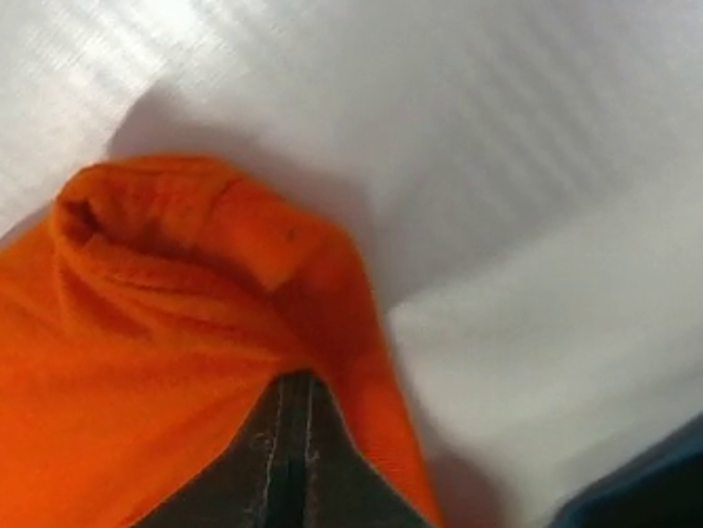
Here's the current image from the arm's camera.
Q1. Distance, pixel (34, 476) to pixel (276, 127) in cm?
A1. Straight-line distance, pixel (34, 476) to pixel (276, 127): 10.2 cm.

Q2. Estimate how far from the lens pixel (34, 476) is. Report lengths in cm.
A2. By my estimate, pixel (34, 476) is 17.9 cm from the camera.

Q3. How far does the camera sit from pixel (289, 219) in cm?
A3. The camera depth at pixel (289, 219) is 13.8 cm.

